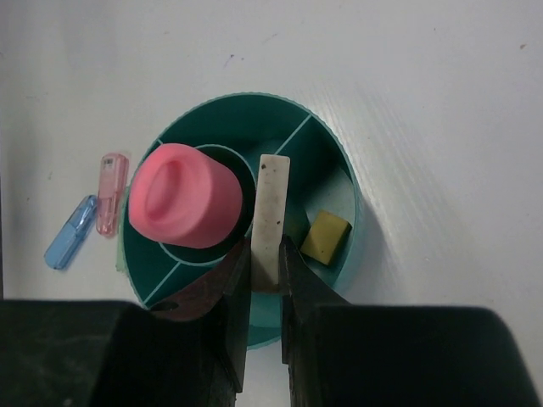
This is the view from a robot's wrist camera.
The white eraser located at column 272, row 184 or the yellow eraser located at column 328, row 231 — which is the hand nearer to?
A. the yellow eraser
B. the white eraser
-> B
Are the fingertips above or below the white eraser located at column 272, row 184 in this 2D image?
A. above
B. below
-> B
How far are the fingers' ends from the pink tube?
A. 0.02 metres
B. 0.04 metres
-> B
